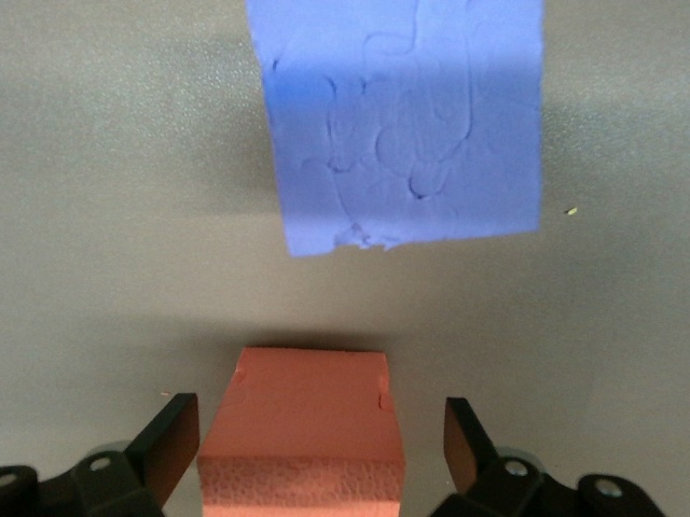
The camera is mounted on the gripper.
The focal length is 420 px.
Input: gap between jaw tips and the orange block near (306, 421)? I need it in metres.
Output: 0.032
